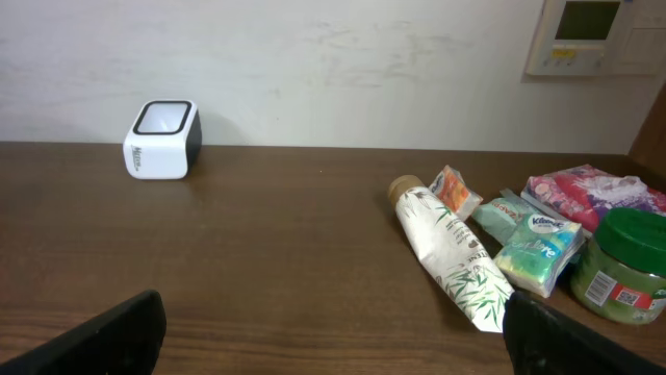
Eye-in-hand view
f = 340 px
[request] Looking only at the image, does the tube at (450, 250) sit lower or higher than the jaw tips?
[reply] Higher
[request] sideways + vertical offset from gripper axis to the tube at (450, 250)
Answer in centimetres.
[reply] Right: 11.8 cm and down: 12.6 cm
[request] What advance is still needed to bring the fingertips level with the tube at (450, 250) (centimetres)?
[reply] 20.8 cm
